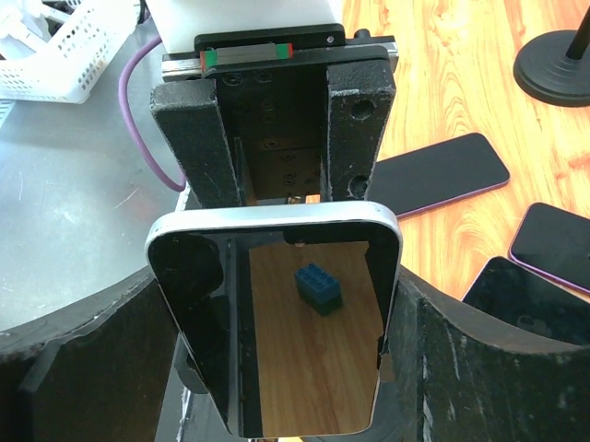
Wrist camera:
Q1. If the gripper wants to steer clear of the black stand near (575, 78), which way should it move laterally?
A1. left

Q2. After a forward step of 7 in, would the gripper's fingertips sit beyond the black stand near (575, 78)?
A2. No

